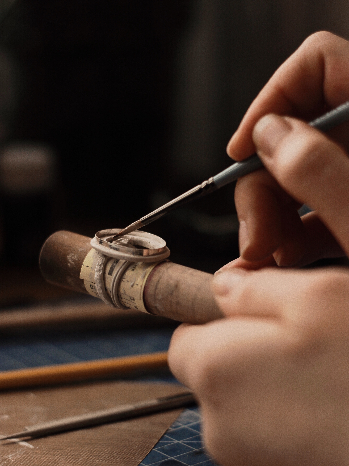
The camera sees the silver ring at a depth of 258 mm.
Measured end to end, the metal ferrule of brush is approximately 31 mm.
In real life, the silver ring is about 29 mm long.
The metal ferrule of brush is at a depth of 254 mm.
